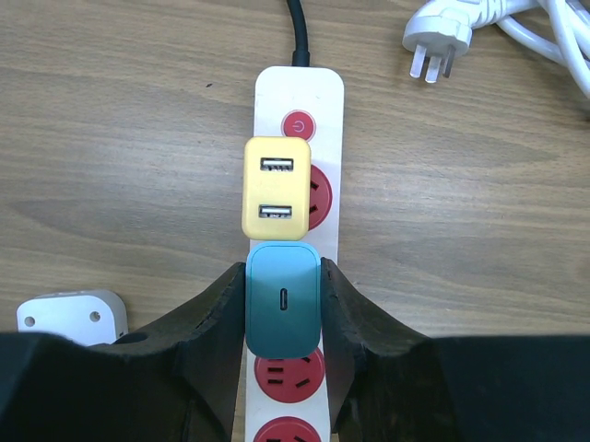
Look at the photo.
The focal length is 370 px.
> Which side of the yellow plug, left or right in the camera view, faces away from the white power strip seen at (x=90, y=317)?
right
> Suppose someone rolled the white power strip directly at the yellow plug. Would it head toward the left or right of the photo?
right
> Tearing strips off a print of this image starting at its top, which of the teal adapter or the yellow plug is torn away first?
the yellow plug
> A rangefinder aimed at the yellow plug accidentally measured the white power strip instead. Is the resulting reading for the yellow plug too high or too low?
too high
